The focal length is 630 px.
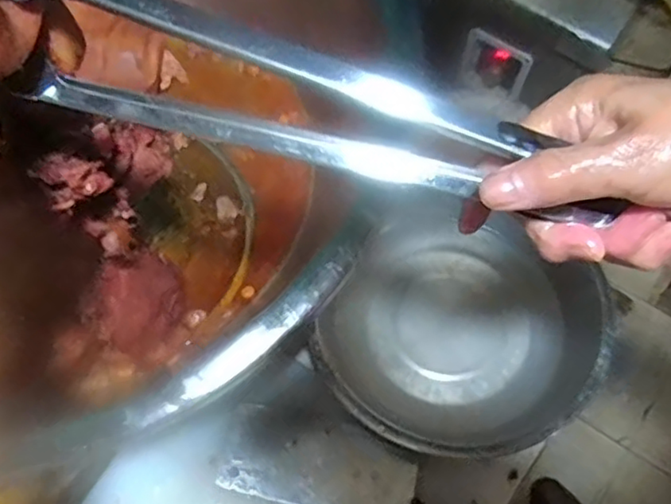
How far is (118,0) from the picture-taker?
27.7cm

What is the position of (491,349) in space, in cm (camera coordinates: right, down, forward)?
(16.2, 10.2, 65.4)

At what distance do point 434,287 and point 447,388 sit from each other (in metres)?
0.11

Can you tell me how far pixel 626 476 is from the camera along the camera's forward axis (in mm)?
1237

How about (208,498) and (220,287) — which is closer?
(208,498)

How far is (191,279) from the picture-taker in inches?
25.71

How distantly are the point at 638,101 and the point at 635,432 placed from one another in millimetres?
1210

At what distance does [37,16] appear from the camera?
29.4 centimetres

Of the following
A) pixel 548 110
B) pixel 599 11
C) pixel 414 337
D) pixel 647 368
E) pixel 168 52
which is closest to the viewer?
pixel 548 110

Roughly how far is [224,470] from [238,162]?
32.9cm

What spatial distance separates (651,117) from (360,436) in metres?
0.43

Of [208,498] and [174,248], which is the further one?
[174,248]

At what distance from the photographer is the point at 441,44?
1364mm

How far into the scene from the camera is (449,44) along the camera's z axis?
135.8 cm

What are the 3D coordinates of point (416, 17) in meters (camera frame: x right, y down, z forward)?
(0.167, -0.486, 1.340)

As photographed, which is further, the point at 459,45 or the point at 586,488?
the point at 459,45

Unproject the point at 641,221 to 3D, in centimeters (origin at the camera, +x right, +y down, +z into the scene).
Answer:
(13.4, -1.3, 28.0)

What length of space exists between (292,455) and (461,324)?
22.1 centimetres

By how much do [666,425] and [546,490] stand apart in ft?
0.98

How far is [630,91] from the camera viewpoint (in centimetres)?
26.5

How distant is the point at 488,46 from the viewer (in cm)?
130.2

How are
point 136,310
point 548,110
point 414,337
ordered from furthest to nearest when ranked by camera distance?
point 414,337 > point 136,310 > point 548,110

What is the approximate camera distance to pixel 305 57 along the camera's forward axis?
0.28 m
